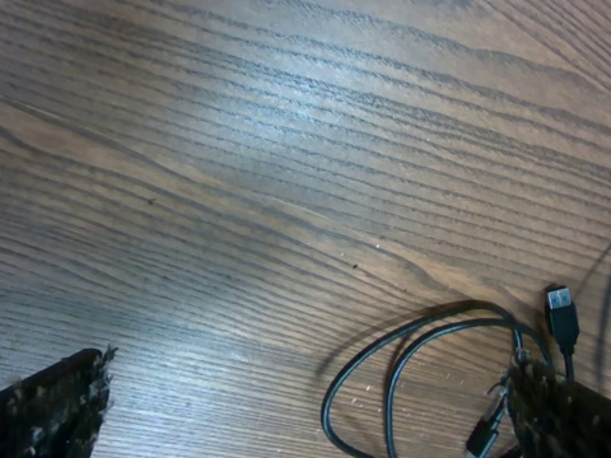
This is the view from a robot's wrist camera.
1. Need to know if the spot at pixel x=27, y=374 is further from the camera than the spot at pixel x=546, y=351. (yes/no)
no
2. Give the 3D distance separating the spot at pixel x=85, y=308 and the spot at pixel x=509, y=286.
22.8 centimeters
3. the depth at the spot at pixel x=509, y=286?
24.4 centimeters
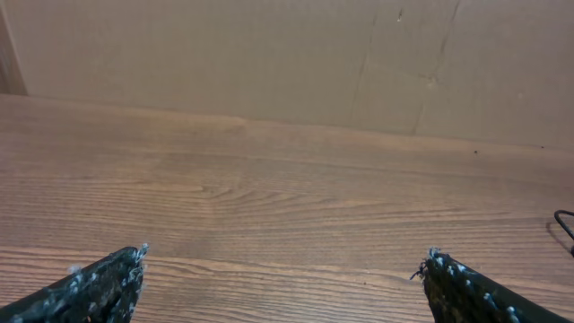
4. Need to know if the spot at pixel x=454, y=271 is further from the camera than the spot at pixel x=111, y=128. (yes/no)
no
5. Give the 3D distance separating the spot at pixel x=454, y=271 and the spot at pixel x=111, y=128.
57.0 centimeters
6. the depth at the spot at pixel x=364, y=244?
33.7 centimeters
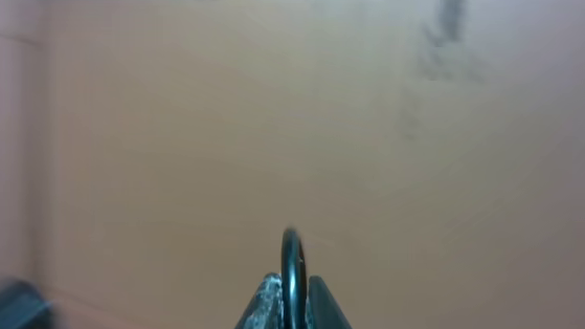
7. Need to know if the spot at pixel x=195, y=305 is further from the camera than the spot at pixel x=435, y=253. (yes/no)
yes
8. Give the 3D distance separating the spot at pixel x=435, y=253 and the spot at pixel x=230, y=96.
46.1 centimeters
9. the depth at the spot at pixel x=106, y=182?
79.0 centimeters
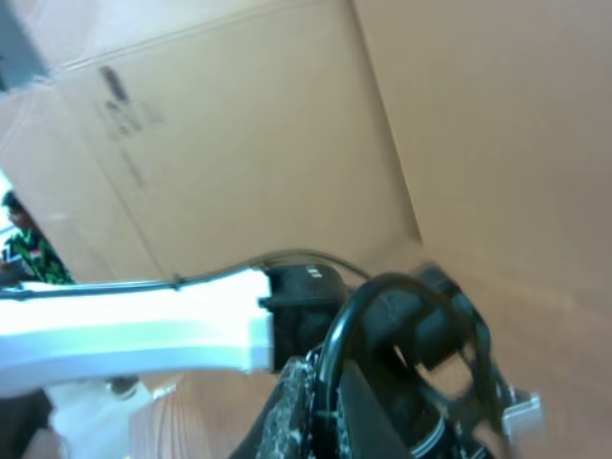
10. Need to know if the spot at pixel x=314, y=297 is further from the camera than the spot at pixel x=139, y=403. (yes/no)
no
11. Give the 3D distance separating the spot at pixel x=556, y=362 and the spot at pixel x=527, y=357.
4.3 centimeters
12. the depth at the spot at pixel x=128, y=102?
85.0 centimeters
